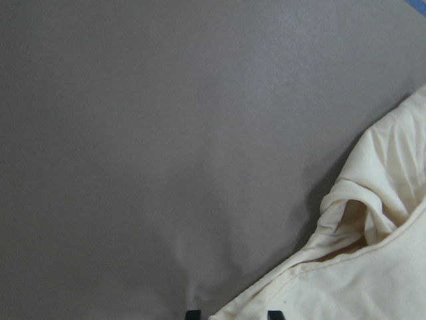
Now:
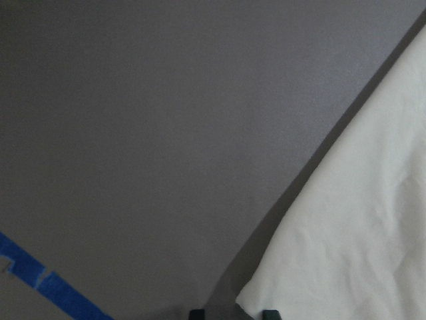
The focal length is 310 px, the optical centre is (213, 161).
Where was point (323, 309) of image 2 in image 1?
out of view
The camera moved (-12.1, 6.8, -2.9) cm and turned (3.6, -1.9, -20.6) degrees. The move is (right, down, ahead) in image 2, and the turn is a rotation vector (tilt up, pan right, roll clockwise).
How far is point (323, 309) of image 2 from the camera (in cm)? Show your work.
In image 1: out of view, so can't triangulate
Estimated depth ≈ 18.1 cm
